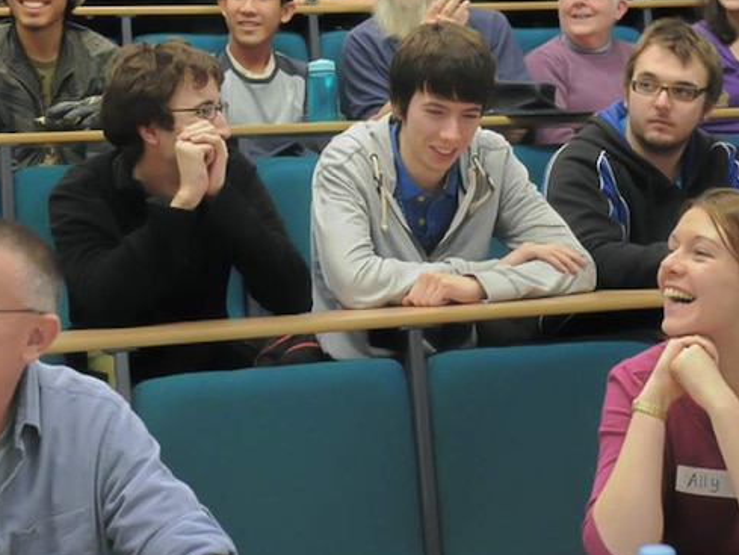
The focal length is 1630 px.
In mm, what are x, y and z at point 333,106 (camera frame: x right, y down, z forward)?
(-91, -429, 4099)

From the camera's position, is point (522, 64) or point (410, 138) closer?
point (410, 138)

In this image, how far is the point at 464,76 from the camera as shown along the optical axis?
2920mm

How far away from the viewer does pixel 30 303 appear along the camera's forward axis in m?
1.81

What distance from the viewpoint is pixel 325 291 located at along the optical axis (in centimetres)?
311

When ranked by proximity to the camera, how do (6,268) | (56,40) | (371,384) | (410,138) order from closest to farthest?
1. (6,268)
2. (371,384)
3. (410,138)
4. (56,40)

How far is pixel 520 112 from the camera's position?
12.6ft

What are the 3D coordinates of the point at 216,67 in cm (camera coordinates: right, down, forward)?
(-27, -37, 287)

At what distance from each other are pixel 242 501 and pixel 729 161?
147cm

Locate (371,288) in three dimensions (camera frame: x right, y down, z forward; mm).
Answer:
(3, 18, 2855)

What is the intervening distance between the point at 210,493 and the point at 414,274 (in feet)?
2.33

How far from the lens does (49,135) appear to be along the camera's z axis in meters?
3.43

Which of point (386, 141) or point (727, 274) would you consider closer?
point (727, 274)

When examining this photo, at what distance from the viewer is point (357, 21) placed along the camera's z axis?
473 cm

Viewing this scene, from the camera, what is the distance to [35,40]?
13.0ft

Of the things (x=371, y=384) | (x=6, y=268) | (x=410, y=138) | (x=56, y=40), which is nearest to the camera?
(x=6, y=268)

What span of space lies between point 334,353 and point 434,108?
1.64 ft

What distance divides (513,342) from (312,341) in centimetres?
40

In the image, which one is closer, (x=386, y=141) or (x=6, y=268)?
(x=6, y=268)

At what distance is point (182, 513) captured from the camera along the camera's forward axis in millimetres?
1789

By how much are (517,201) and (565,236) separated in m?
0.11

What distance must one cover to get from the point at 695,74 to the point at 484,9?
1.27 m

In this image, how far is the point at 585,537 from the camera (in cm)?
204
